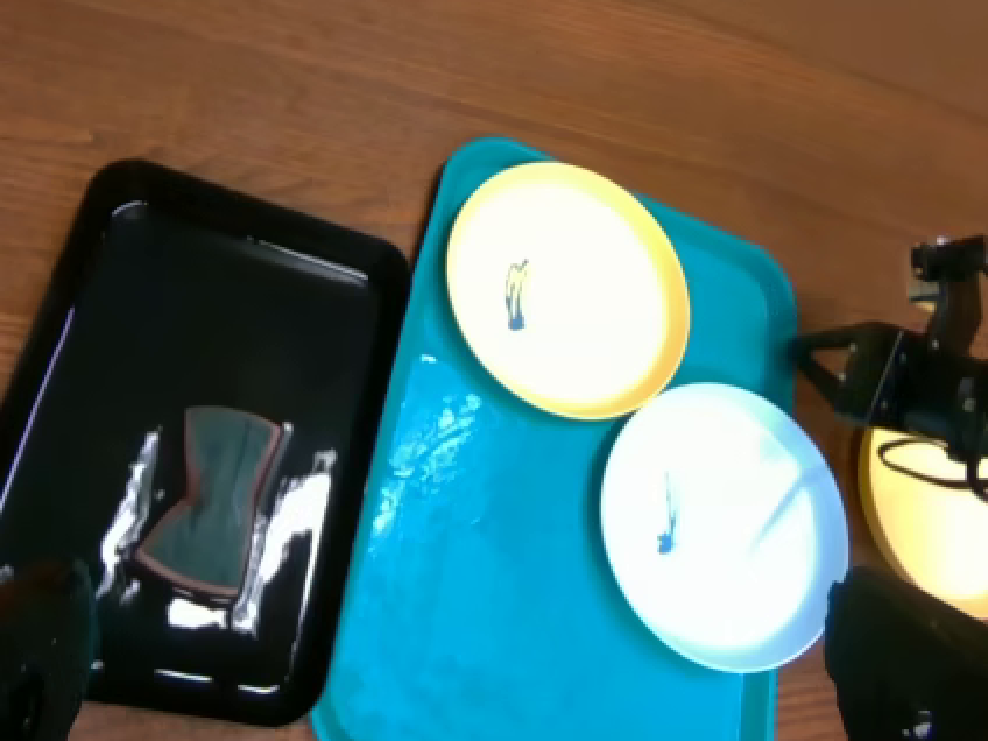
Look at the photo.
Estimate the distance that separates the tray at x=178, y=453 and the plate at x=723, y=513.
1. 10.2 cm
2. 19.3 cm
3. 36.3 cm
3

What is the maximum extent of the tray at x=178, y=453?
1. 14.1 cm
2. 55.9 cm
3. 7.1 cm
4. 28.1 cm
4

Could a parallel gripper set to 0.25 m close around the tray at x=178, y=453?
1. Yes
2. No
1

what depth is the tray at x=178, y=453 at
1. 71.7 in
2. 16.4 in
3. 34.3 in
2

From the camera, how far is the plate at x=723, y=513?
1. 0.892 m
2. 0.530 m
2

